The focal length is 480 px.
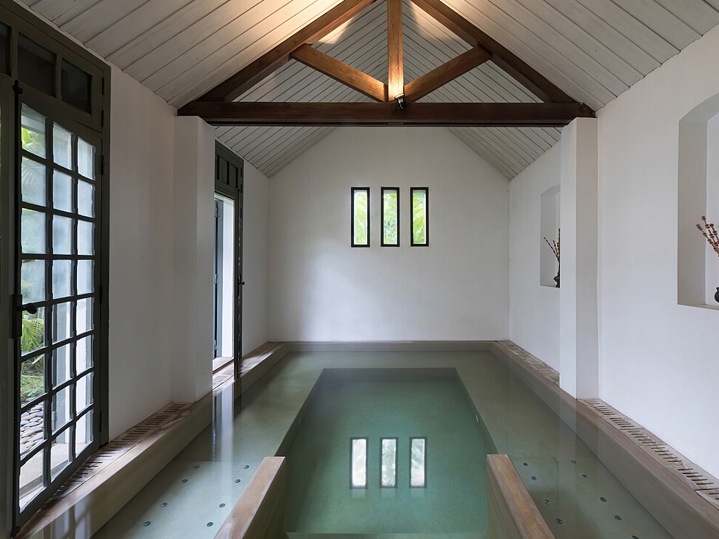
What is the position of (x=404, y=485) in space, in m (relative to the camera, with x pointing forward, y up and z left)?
(3.35, -1.51, -0.32)

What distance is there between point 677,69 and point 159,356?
14.4 feet

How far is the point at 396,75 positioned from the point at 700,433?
3445mm

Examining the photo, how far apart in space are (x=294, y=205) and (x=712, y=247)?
20.2 ft

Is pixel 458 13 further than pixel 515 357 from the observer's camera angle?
No

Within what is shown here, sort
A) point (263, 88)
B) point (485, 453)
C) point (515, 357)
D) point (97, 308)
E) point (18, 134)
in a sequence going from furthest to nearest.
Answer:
point (515, 357), point (263, 88), point (485, 453), point (97, 308), point (18, 134)

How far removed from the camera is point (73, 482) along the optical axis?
8.82 feet

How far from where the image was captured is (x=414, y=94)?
423cm

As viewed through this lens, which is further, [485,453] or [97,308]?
[485,453]

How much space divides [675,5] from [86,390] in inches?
166

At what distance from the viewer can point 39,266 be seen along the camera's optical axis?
2.52 m

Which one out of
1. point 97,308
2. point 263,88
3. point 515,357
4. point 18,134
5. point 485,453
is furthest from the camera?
point 515,357

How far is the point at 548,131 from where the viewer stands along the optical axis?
5.39 metres

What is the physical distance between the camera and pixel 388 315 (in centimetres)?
807

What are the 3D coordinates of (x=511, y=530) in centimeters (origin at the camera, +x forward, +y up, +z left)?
(240, -131, -77)

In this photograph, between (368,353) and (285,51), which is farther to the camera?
(368,353)

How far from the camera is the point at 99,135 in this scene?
3119mm

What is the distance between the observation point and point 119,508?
8.93ft

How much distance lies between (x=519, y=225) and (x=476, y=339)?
2031 millimetres

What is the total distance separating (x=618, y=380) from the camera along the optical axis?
399cm

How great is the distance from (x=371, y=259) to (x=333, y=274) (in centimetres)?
69

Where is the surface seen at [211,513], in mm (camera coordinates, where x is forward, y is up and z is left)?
(2639, -1319, 798)

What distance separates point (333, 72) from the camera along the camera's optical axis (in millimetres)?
4281
